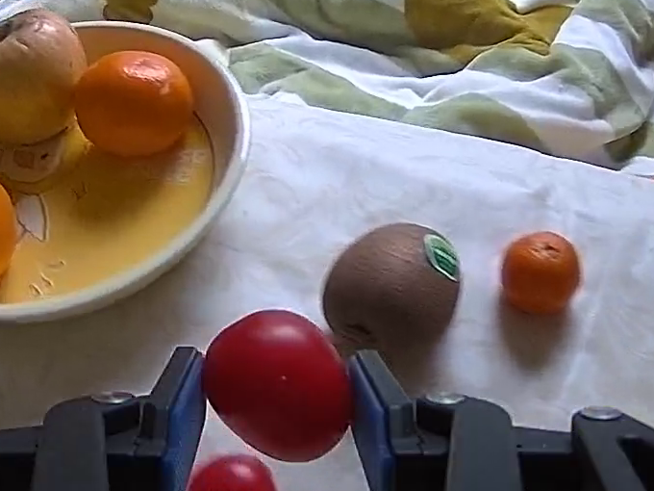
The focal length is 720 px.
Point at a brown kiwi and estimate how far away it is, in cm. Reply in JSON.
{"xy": [393, 288], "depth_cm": 26.0}
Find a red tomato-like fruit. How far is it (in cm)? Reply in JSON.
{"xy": [275, 379], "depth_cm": 12.8}
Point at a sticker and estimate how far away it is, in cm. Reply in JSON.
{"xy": [441, 253], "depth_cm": 27.1}
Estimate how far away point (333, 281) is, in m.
0.272
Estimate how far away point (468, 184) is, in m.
0.341
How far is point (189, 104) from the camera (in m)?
0.343
